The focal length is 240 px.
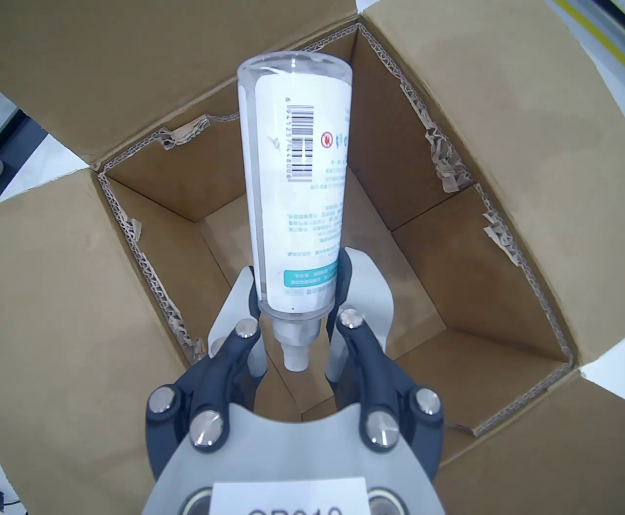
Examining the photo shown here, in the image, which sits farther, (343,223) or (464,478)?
(343,223)

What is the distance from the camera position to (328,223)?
9.0 cm

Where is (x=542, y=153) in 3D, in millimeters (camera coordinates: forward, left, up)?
(148, -164, 76)

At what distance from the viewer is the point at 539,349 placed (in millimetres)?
169

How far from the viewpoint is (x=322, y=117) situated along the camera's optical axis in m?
0.072

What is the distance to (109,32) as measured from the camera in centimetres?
10.1

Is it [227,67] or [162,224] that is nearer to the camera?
[227,67]

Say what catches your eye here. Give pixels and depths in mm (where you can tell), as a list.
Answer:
- clear bottle [295, 160]
- open brown box [487, 122]: 151 mm

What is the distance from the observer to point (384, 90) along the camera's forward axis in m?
0.179

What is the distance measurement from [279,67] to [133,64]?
11.9cm

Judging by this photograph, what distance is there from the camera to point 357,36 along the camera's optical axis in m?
0.167

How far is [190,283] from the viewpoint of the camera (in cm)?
21.7

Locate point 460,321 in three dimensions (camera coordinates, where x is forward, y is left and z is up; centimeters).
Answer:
(26.0, -17.3, -6.5)

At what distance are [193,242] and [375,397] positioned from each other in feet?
0.870

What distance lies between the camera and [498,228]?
15.4 cm

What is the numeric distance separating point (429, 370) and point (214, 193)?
0.305 m

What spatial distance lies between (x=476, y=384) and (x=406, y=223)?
0.162 metres

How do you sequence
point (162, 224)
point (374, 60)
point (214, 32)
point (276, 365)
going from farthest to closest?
point (276, 365)
point (162, 224)
point (374, 60)
point (214, 32)
